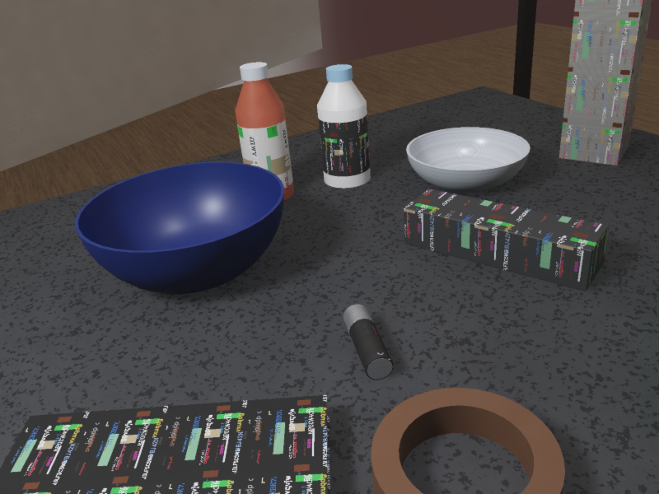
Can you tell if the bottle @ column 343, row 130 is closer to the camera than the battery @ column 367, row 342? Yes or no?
no
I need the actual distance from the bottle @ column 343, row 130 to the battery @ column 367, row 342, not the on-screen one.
Looks like 13 inches.
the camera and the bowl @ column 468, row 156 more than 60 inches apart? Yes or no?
no
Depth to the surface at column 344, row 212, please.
About 27 inches.
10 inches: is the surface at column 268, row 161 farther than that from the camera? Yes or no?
yes
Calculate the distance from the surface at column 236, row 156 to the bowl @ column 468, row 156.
They're about 13 inches apart.
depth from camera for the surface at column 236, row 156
It's about 35 inches away.
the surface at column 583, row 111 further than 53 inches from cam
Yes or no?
no
